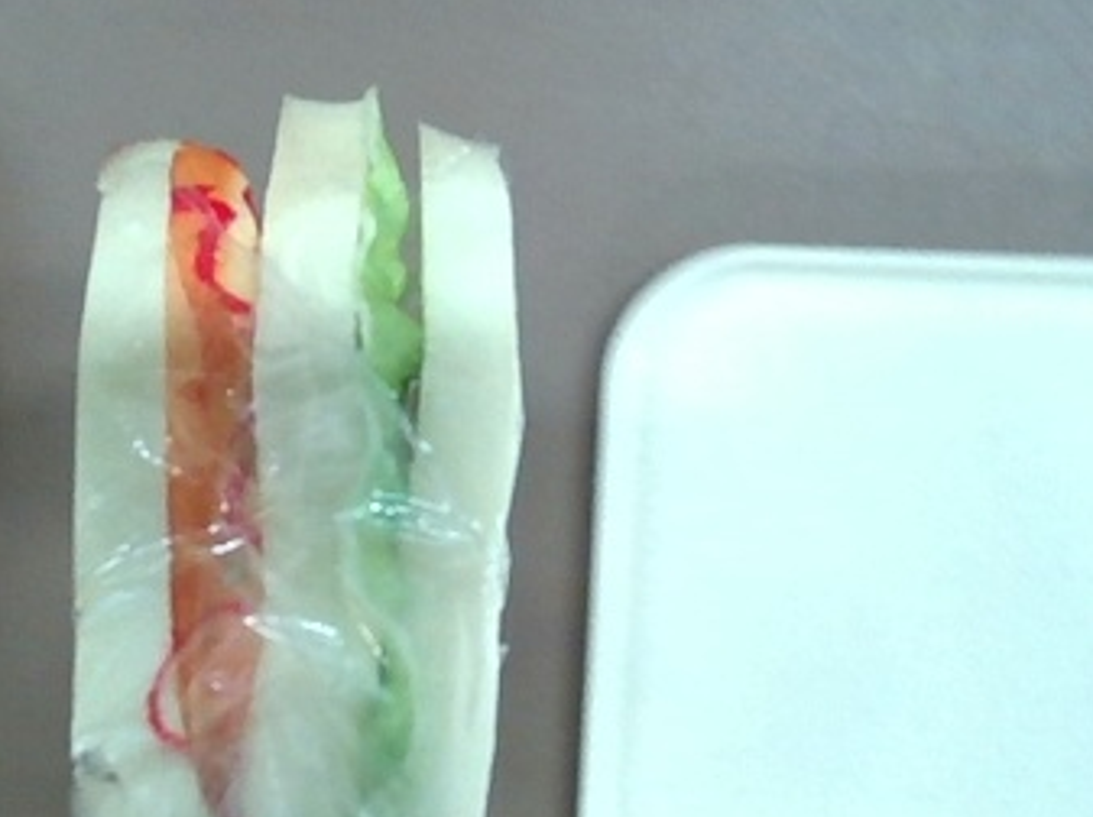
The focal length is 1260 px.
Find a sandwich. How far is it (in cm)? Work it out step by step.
Pixel: (300, 650)
Edges: (74, 625), (499, 634)
Size in the image = √((499 - 74)² + (634 - 625)²) = 425 px
Actual size ≈ 4.5 cm
Distance = focal length × actual size / size in the image = 1260 × 4.5 / 425 = 13.3 cm
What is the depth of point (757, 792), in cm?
31.6
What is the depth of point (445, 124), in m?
0.306
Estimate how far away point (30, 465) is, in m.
0.334
